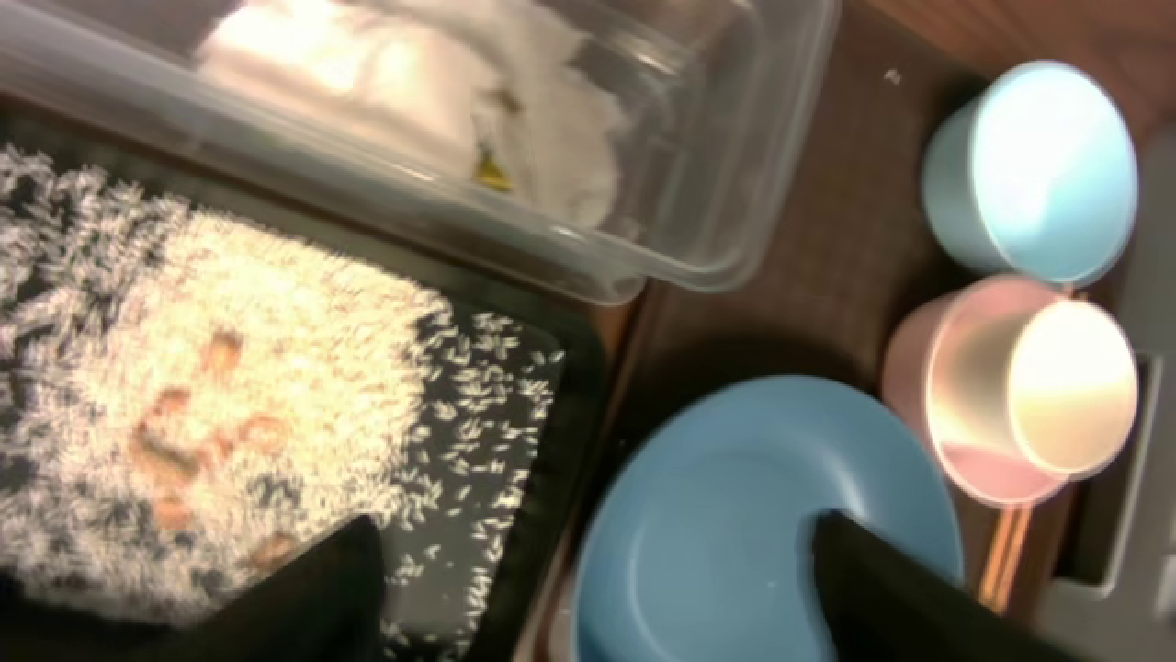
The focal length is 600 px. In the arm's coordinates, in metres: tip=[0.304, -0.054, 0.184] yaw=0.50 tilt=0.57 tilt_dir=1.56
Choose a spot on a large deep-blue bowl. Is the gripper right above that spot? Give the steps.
Large deep-blue bowl: at (737, 515)
Going straight down, the gripper lands at: (467, 415)
Offset right in the image ~ 0.139 m
Offset up in the image ~ -0.054 m
Image right, in the arm's axes = (cos(yaw), sin(yaw)) = (cos(0.50), sin(0.50)) = (0.878, 0.479)
Image up, in the arm's axes = (-sin(yaw), cos(yaw)) = (-0.479, 0.878)
Move = offset right * image right + offset up * image up = 0.139 * (0.878, 0.479) + (-0.054) * (-0.479, 0.878) = (0.148, 0.019) m
Target = tip + move = (0.304, -0.054) + (0.148, 0.019) = (0.452, -0.035) m
Length of the move = sqrt(0.148**2 + 0.019**2) = 0.149 m
Lined up (within 0.02 m)? 0.149 >= 0.02, so no
